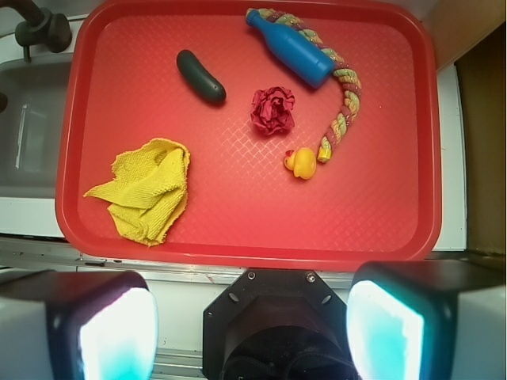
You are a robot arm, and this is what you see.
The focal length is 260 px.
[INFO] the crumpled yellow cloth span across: 11.2 cm
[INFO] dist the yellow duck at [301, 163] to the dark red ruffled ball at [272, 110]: 5.9 cm
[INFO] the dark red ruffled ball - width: 4.0 cm
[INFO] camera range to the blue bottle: 26.2 cm
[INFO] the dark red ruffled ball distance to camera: 24.7 cm
